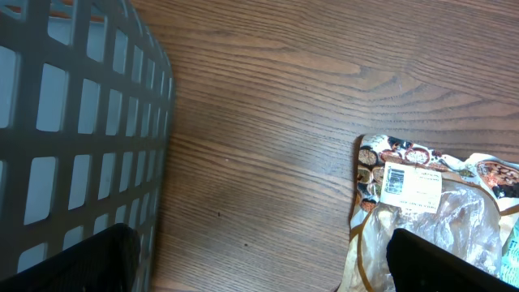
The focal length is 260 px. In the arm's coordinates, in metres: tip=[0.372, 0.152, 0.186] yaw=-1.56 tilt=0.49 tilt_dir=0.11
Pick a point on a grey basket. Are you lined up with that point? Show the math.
Grey basket: pixel (87, 90)
Where the gripper would land: (268, 183)
Offset right in the picture ≈ -0.089 m
Offset up in the picture ≈ 0.064 m
Picture right, in the arm's axes = (cos(yaw), sin(yaw)) = (cos(-1.56), sin(-1.56)) = (0.011, -1.000)
Picture up, in the arm's axes = (-sin(yaw), cos(yaw)) = (1.000, 0.011)
Move = offset right × picture right + offset up × picture up = -0.089 × (0.011, -1.000) + 0.064 × (1.000, 0.011) = (0.063, 0.090) m
Target = tip + move = (0.372, 0.152) + (0.063, 0.090) = (0.435, 0.242) m
Length of the move = √(0.063² + 0.090²) = 0.110 m
Lined up (within 0.02 m)? 0.110 ≥ 0.02, so no
